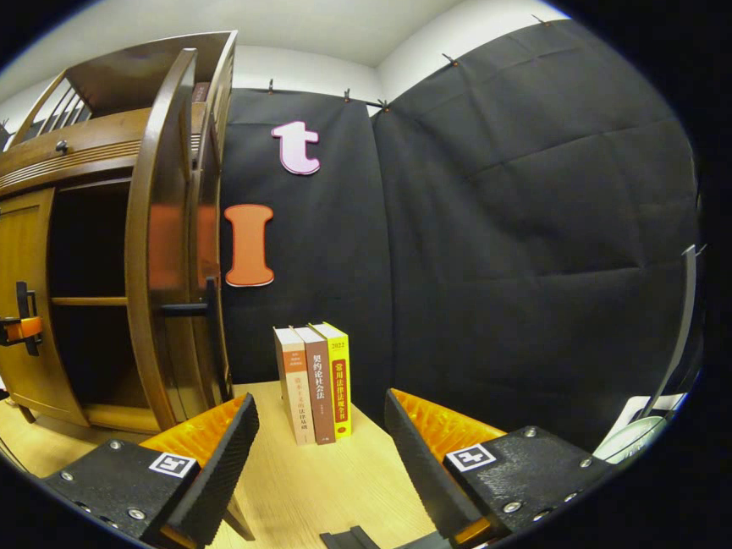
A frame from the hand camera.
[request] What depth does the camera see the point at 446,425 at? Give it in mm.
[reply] 103 millimetres
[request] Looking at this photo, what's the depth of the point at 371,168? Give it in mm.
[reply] 1104 millimetres
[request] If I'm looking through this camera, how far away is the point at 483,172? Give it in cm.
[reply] 77 centimetres
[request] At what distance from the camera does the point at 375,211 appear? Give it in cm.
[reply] 109 centimetres
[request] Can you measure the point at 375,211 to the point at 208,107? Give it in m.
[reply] 0.81 metres
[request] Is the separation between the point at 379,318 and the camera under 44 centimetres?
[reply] No
